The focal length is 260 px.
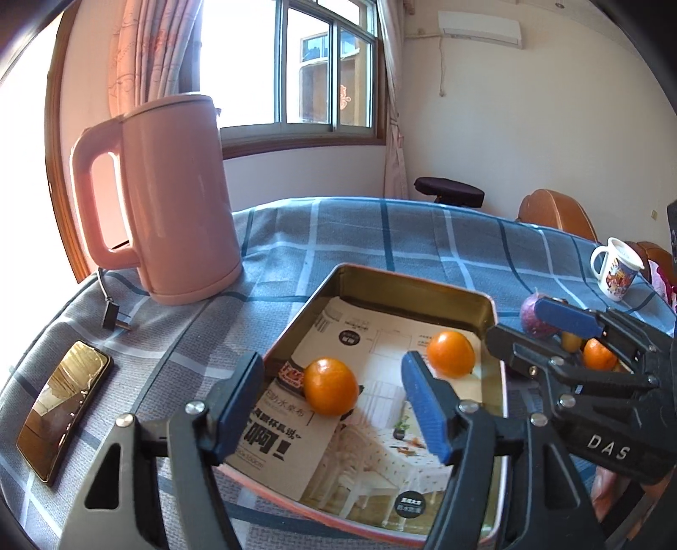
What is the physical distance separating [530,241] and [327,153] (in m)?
1.45

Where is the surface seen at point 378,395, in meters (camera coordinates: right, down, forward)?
(0.035, 0.077, 0.175)

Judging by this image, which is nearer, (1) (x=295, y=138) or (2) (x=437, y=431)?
(2) (x=437, y=431)

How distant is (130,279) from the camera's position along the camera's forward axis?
0.915 feet

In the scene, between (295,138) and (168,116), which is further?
(295,138)

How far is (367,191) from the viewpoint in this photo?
82.12 inches

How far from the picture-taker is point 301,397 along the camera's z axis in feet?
0.56

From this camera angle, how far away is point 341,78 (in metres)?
1.47

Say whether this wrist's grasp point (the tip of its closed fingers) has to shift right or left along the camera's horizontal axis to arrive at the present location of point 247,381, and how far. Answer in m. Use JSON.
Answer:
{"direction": "left", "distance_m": 0.033}

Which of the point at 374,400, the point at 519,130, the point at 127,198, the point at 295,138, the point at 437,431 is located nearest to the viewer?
the point at 437,431

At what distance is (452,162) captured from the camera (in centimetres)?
205.2

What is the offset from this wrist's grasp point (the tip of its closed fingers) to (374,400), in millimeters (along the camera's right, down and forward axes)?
(31, 45, 41)

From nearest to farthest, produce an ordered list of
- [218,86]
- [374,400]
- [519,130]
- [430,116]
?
1. [374,400]
2. [218,86]
3. [519,130]
4. [430,116]

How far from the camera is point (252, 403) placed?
97 millimetres

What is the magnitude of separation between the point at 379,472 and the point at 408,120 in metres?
2.71

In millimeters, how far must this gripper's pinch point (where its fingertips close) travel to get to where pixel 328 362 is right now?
33

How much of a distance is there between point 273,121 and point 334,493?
151.7 cm

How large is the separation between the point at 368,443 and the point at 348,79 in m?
2.25

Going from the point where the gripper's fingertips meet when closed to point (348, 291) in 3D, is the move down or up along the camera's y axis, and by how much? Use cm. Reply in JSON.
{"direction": "up", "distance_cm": 3.2}

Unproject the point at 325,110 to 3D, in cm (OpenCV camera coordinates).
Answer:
(-3.7, -124.7, 148.7)

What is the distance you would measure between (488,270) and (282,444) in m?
0.34

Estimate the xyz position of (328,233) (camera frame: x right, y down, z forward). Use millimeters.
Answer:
(-3, -78, 354)

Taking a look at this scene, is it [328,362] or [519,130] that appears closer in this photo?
[328,362]

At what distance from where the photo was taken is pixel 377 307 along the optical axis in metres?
0.26

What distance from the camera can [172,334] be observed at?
0.22 metres

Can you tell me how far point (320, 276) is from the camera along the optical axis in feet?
1.00

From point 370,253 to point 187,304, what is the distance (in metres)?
0.24
